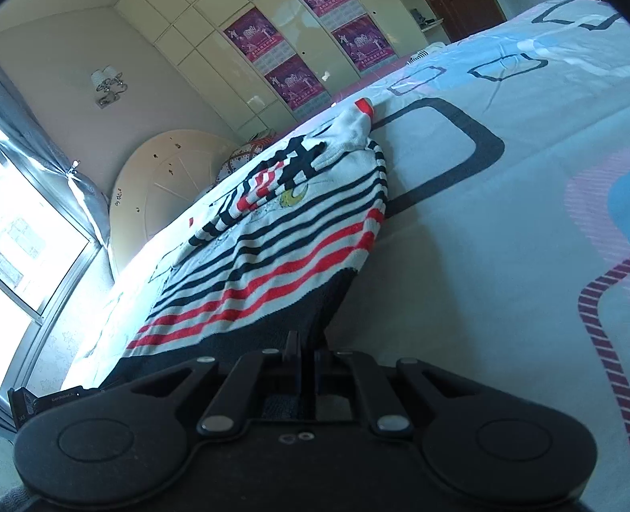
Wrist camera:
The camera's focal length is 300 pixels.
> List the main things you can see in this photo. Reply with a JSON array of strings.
["bed", "striped garment", "headboard", "wall lamp", "window", "curtain", "cabinets", "black gripper"]
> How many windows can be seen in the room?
There is one window in view.
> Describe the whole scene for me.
This is a bedroom seen at a tilt, with a striped garment lying on a bed covered by a pale patterned sheet. A rounded cream headboard, a wall lamp and a bright window with a curtain are on the left, and glossy cream cabinets with purple panels are in the background. A black gripper fills the bottom of the view.
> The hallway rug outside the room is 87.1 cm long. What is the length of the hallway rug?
The hallway rug is 87.1 cm long.
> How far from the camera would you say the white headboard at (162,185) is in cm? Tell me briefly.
Depth: 173.9 cm.
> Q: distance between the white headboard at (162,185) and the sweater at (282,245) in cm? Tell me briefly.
Roughly 175.0 cm in a straight line.
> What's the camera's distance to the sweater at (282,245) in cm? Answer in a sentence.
The camera is 33.8 cm from the sweater at (282,245).
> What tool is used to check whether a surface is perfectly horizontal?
A spirit level
